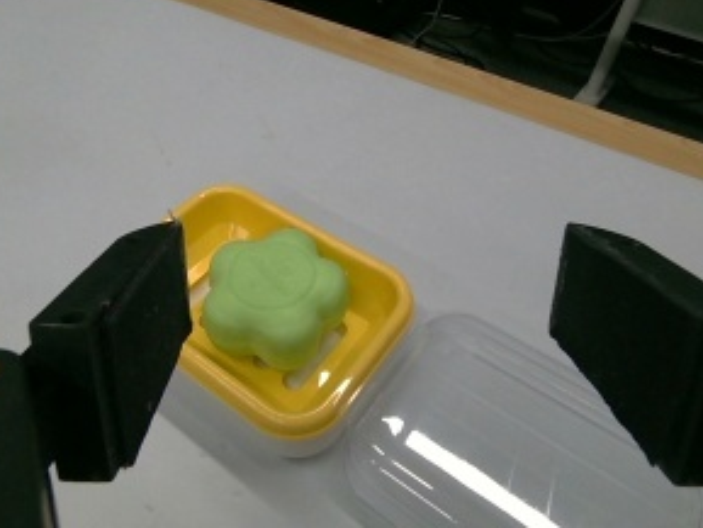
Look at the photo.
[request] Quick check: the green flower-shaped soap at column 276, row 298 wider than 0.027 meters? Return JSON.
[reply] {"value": true}
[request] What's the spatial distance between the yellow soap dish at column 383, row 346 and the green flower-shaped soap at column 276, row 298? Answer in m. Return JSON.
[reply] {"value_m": 0.049}
